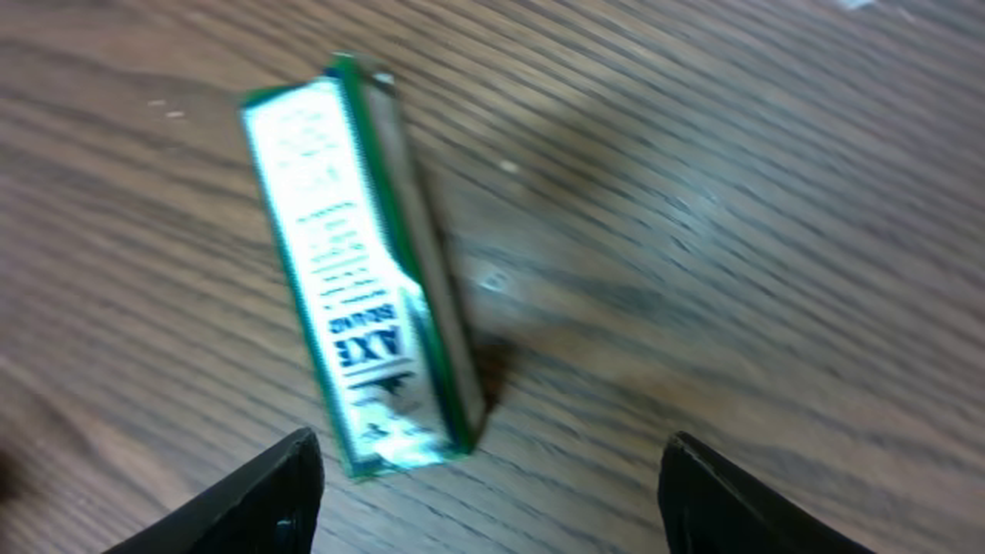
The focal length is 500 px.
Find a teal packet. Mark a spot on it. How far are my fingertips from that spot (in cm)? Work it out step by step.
Where the fingertips would meet: at (487, 458), depth: about 9.5 cm
Teal packet: at (350, 217), depth: about 10.8 cm
Forward = object depth - fingertip depth = 10.8 - 9.5 = 1.3 cm
Right of the fingertips: about -3.0 cm
Down from the fingertips: about -4.7 cm
Straight-line distance = sqrt(forward^2 + right^2 + down^2) = sqrt(1.3^2 + (-3.0)^2 + (-4.7)^2) = 5.7 cm
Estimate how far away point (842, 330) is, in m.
0.117
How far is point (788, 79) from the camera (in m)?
0.115
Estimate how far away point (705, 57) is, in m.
0.118
